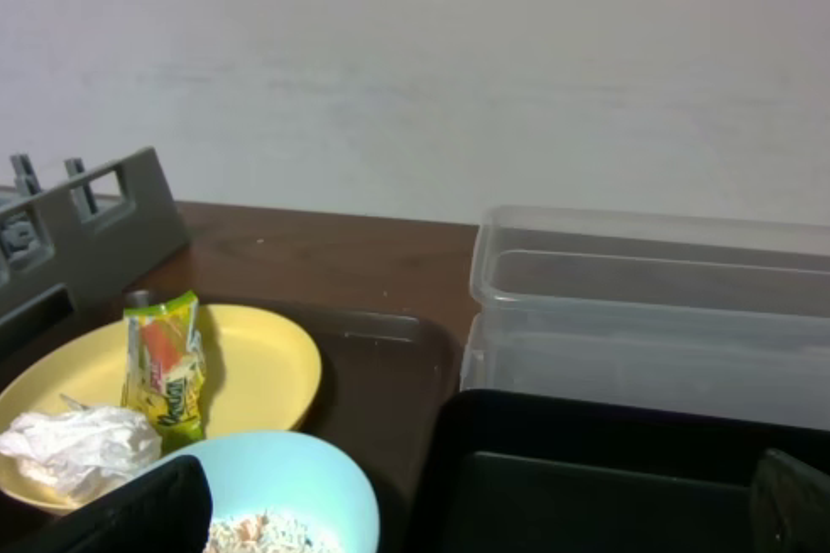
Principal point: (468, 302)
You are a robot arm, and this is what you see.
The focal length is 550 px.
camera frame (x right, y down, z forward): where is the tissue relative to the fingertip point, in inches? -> [-7.3, 1.4, 6.6]
